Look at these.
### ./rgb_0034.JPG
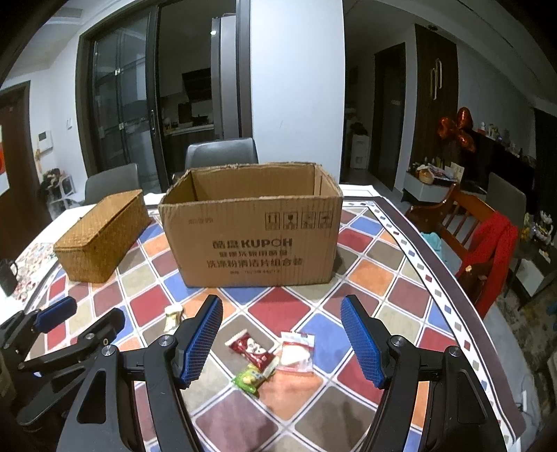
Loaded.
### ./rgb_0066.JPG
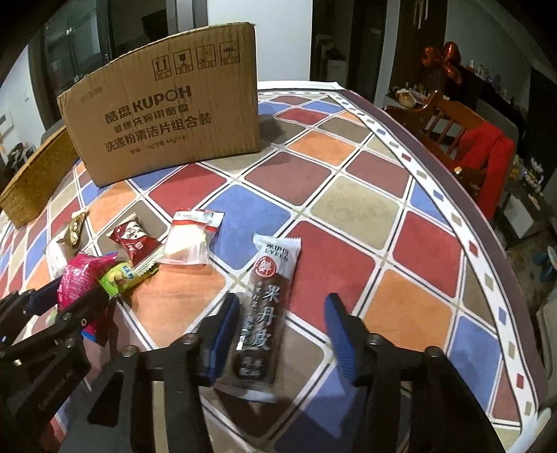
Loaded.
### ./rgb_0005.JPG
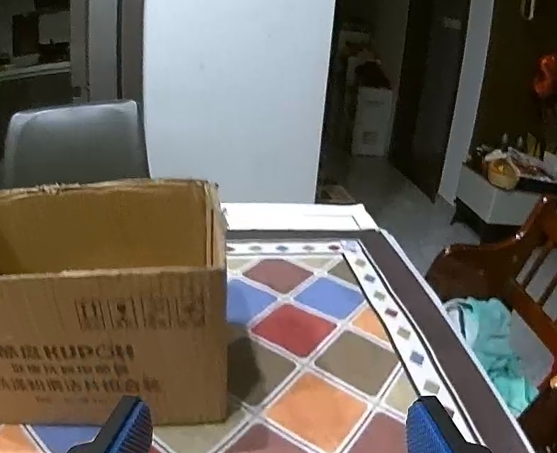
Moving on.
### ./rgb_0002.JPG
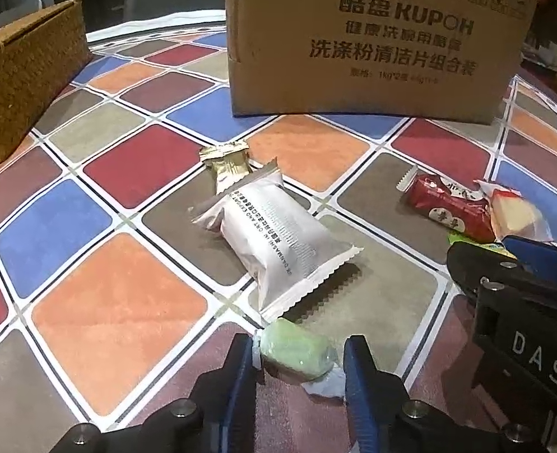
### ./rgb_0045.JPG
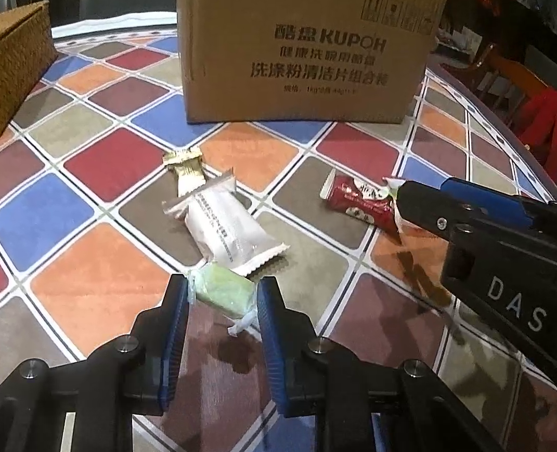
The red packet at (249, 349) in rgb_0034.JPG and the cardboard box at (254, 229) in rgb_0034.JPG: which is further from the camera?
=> the cardboard box
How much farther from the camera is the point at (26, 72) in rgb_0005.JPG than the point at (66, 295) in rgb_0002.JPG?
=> 2771 millimetres
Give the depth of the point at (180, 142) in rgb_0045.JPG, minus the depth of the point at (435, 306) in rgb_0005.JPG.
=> -242 millimetres
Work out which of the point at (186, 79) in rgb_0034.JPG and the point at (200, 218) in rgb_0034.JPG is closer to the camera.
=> the point at (200, 218) in rgb_0034.JPG
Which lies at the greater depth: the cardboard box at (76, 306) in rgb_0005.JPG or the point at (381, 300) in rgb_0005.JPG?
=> the point at (381, 300) in rgb_0005.JPG
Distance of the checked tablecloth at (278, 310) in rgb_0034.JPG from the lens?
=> ~292 millimetres
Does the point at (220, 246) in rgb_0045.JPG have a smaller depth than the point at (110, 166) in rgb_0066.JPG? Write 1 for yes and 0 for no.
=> 1
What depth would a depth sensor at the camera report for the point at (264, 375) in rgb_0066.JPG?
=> ~93 millimetres
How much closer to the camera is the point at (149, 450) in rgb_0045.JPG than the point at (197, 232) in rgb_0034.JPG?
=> 145 millimetres
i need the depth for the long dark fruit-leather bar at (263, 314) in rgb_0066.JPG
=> ~110 millimetres
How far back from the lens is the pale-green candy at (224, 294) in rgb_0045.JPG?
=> ~118 millimetres
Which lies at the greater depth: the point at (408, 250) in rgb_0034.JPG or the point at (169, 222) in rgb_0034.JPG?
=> the point at (408, 250) in rgb_0034.JPG
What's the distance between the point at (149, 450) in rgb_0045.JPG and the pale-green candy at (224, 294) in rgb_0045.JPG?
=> ~85 millimetres
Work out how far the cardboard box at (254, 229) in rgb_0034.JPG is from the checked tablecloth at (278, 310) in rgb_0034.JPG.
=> ~120 millimetres
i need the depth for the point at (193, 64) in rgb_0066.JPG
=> ~131 millimetres
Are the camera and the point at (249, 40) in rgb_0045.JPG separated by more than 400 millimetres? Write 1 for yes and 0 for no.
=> 0
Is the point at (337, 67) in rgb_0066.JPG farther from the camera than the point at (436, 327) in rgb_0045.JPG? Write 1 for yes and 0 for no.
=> 1
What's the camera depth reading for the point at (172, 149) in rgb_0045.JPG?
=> ~238 millimetres
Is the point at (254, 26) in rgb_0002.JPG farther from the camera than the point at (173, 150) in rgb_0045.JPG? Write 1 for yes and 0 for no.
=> 0
